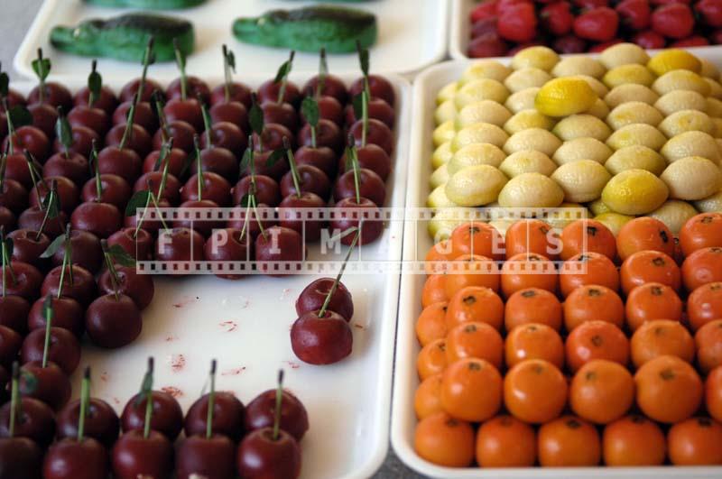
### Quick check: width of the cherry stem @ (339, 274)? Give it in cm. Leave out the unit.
0.2

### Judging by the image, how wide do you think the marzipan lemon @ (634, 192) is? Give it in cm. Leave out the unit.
1.9

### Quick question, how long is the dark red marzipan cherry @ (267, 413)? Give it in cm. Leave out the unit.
2.4

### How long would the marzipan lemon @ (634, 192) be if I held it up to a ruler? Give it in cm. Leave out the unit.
2.8

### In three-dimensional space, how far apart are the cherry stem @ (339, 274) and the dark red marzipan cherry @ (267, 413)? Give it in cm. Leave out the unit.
7.2

